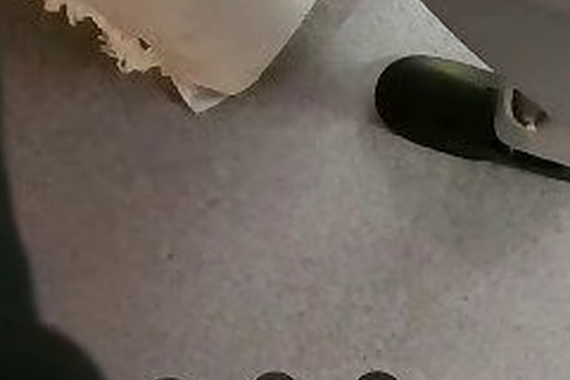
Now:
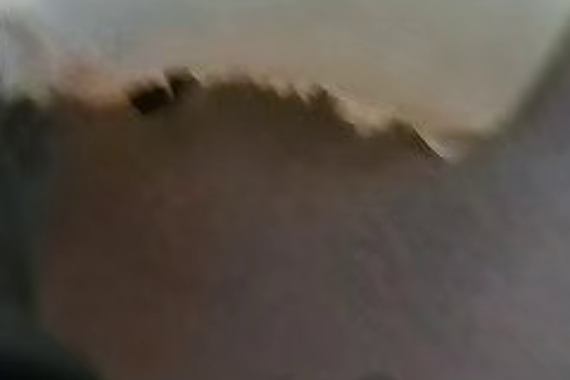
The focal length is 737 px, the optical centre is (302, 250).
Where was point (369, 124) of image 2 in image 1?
[132, 66]
